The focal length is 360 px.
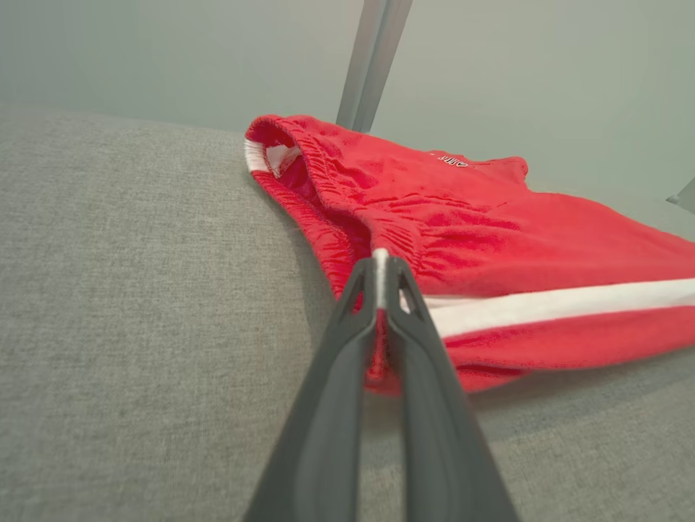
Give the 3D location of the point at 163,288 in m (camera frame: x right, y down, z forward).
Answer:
(-0.078, 0.012, 0.157)

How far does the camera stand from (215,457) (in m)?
0.118

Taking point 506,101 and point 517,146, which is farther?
point 517,146

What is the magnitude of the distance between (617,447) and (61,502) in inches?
8.34

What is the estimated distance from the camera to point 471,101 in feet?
2.054

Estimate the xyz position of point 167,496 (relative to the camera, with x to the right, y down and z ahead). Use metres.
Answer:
(-0.053, 0.070, 0.108)

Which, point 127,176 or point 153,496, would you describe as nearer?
point 153,496

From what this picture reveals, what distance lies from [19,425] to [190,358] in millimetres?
52

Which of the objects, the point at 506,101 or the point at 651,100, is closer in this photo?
the point at 506,101

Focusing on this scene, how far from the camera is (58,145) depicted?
0.214 m

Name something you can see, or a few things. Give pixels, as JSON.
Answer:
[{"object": "garment", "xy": [522, 246]}]

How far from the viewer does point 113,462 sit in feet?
0.364

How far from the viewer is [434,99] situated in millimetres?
612

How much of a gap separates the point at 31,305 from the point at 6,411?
41mm

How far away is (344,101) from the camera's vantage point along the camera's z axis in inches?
22.69

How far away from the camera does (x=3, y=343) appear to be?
0.126 metres

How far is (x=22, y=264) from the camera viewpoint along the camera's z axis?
0.149m

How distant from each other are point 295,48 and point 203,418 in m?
0.520
